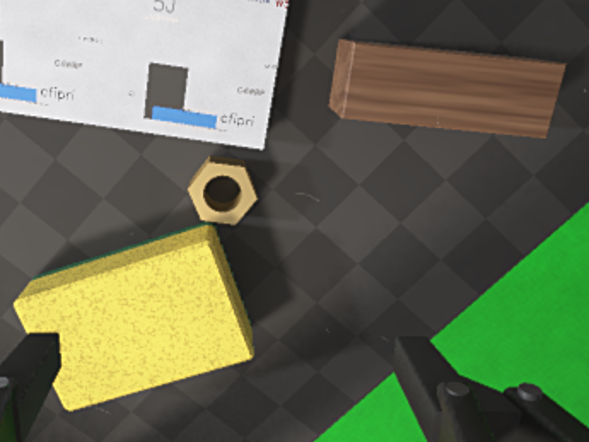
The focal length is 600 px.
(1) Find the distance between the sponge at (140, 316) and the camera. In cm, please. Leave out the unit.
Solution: 31.4
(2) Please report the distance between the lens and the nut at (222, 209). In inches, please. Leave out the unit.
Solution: 12.7
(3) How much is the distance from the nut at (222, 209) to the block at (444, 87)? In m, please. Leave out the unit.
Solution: 0.127
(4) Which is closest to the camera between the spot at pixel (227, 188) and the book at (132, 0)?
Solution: book at (132, 0)
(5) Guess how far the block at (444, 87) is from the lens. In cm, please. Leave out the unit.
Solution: 28.4
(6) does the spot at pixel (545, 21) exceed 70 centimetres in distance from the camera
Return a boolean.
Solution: false
